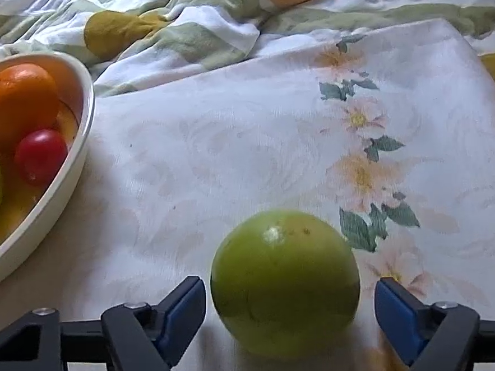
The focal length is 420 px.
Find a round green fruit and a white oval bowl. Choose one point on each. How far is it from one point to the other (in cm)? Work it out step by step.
Round green fruit: at (285, 282), depth ≈ 11.5 cm
White oval bowl: at (80, 133), depth ≈ 18.7 cm
Offset across the image ≈ 11.4 cm
Depth offset = 18.7 - 11.5 = 7.2 cm
Distance = √(offset across the image² + depth offset²) = √(11.4² + 7.2²) = 13.5 cm
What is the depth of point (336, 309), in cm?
11.8
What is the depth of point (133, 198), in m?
0.203
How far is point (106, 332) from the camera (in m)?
0.081
